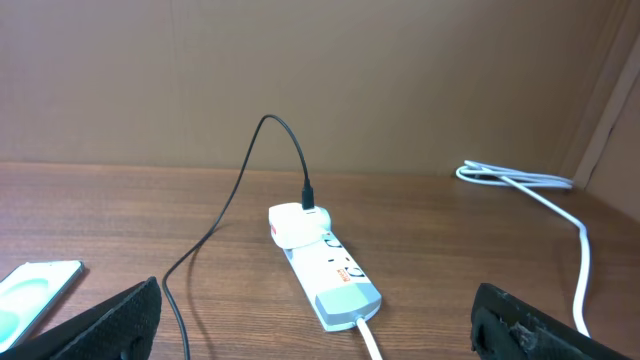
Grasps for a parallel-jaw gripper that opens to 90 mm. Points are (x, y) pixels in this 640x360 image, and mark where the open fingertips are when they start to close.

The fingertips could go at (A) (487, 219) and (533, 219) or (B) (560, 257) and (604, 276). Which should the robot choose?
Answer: B

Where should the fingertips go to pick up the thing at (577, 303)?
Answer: [[568, 261], [595, 271]]

